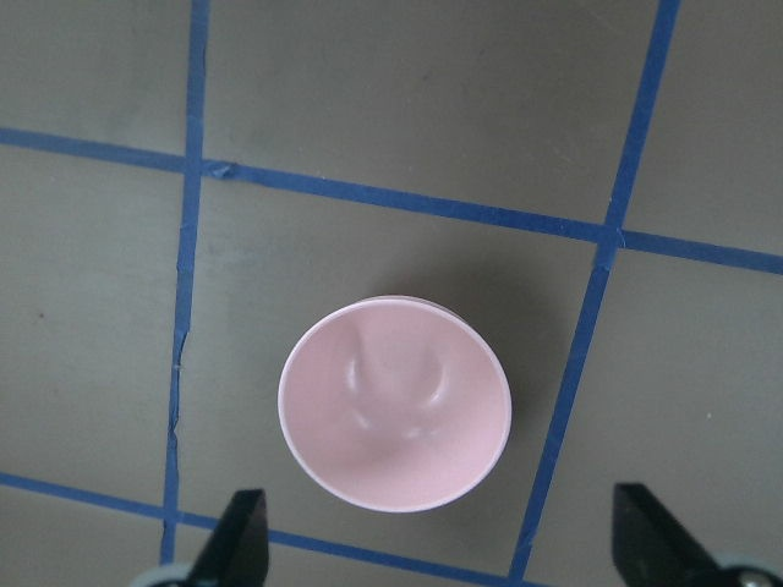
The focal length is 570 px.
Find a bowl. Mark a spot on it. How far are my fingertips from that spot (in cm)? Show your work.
Where the fingertips would meet: at (436, 500), depth ≈ 16.0 cm
Bowl: at (395, 398), depth ≈ 34.3 cm
Forward = object depth − fingertip depth = 34.3 − 16.0 = 18.3 cm
Right of the fingertips ≈ -1.1 cm
Down from the fingertips ≈ 0.4 cm
Straight-line distance = √(forward² + right² + down²) = √(18.3² + (-1.1)² + 0.4²) = 18.3 cm
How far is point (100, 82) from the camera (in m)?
0.312
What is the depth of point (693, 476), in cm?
34.1
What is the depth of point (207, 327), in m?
0.347
